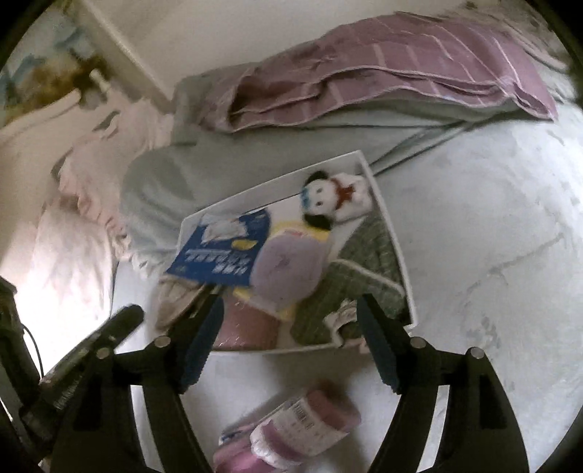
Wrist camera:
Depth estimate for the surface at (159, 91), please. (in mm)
808
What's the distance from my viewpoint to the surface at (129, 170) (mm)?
336
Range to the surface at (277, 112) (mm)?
234
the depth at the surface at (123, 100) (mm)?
717
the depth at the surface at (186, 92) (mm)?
523
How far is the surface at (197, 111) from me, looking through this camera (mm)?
543
